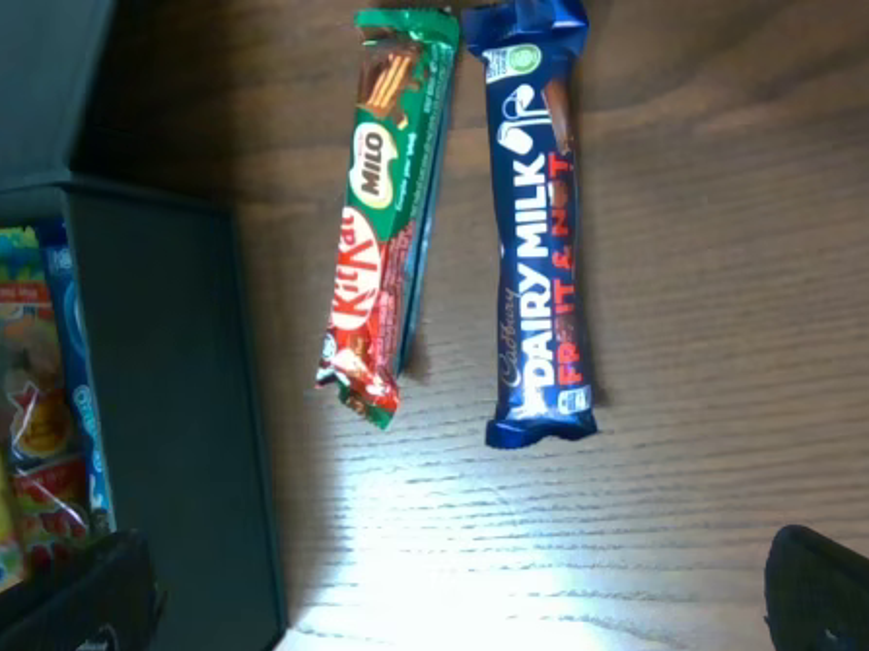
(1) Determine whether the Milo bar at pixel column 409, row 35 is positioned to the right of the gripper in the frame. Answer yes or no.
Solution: No
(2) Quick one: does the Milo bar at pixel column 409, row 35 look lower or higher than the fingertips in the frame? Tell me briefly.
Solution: The Milo bar at pixel column 409, row 35 is higher in the frame.
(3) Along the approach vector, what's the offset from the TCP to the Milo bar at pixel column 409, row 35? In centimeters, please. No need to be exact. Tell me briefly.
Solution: Still 16 cm.
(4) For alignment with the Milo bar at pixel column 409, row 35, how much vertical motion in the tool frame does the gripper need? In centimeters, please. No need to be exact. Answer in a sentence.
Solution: I'd say 8 cm up.
